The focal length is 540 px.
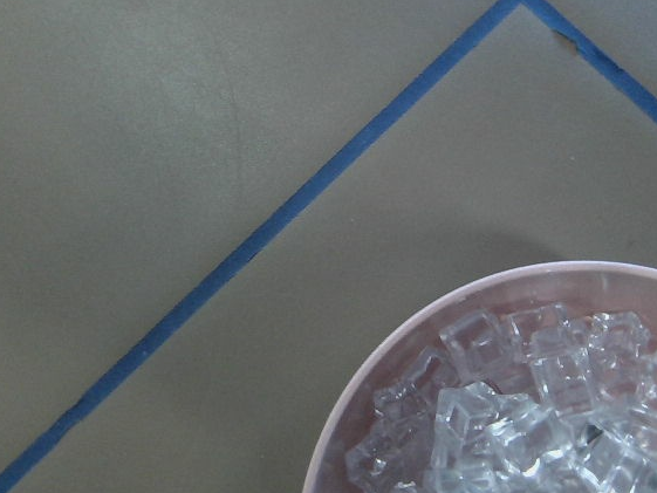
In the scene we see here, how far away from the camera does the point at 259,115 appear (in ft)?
1.008

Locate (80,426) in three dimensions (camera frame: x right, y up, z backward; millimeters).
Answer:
(-134, -98, -300)

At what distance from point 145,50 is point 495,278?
0.245 meters

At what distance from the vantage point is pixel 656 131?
0.285 meters

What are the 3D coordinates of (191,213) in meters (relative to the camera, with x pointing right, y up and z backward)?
(-0.077, 0.018, -0.306)

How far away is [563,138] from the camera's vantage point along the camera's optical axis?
290mm

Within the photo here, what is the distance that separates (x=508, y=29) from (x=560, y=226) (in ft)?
0.374

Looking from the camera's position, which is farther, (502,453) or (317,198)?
(317,198)

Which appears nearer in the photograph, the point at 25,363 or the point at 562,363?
the point at 562,363

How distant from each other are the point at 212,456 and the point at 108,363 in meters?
0.076

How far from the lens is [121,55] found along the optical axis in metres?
0.319

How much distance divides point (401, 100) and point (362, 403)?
0.166 meters

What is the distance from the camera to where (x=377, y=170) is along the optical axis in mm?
298

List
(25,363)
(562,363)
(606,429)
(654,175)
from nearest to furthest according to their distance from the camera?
(606,429), (562,363), (654,175), (25,363)

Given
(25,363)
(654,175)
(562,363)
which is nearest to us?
(562,363)

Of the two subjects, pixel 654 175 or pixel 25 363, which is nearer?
pixel 654 175

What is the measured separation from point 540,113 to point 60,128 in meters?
0.274

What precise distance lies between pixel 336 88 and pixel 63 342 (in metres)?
0.208

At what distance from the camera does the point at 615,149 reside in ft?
0.940

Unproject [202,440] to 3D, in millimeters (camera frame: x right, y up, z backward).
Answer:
(-67, -103, -293)

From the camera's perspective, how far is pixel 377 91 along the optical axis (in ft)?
0.991

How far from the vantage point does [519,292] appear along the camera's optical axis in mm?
211

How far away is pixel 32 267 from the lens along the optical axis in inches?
12.27
